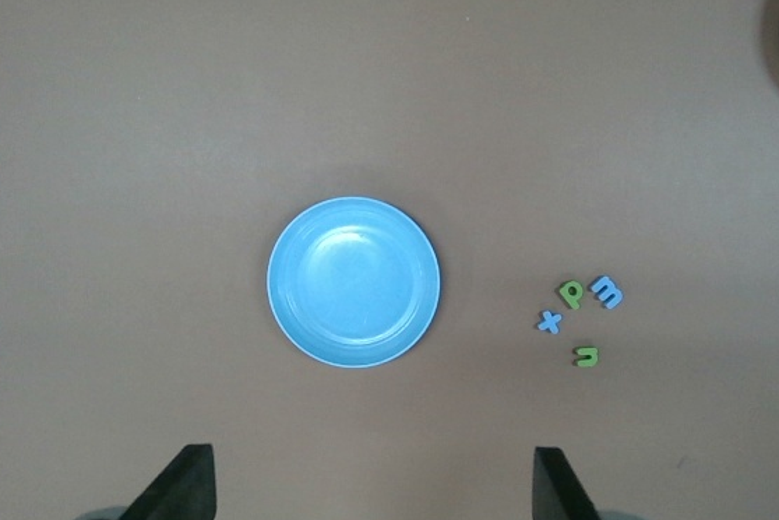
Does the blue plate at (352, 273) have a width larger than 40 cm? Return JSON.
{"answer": false}
